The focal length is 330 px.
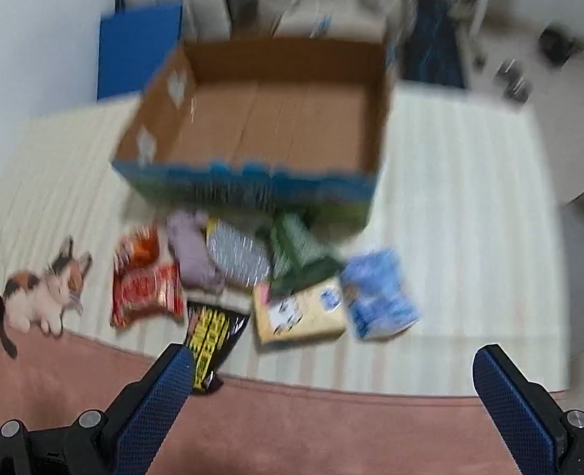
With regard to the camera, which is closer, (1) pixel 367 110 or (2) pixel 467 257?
(2) pixel 467 257

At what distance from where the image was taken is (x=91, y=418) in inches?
2.79

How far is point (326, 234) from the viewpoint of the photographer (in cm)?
41.1

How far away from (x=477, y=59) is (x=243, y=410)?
1.87m

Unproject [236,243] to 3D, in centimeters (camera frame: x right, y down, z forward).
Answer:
(-6.8, 0.7, 39.9)

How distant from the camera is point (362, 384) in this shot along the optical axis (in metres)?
0.34

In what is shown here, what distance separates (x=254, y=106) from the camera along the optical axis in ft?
1.62

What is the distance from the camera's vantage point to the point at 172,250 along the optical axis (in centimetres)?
43.2

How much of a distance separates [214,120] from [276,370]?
37.6 centimetres

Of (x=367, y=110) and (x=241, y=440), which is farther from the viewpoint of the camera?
(x=367, y=110)

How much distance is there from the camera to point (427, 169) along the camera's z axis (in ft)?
1.40

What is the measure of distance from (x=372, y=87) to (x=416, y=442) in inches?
18.55

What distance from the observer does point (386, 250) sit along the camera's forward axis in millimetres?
383

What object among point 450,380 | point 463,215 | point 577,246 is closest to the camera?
point 450,380

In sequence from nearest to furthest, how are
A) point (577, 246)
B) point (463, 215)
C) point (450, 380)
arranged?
point (450, 380) → point (463, 215) → point (577, 246)

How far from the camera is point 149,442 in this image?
0.08 meters

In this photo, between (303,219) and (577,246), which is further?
(577,246)

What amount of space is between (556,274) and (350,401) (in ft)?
1.05

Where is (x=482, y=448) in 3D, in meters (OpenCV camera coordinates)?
(0.212, 0.245, 0.281)

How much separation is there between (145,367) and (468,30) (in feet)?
7.09

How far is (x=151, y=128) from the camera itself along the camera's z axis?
0.42 meters

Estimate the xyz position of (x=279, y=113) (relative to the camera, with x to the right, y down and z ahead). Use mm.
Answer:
(-22, -187, 484)

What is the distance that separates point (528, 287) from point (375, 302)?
0.686ft
